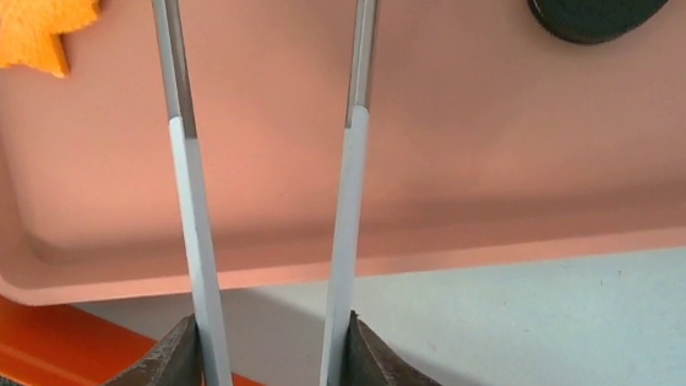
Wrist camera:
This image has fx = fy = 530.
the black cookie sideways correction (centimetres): right by 11
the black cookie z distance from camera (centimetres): 17
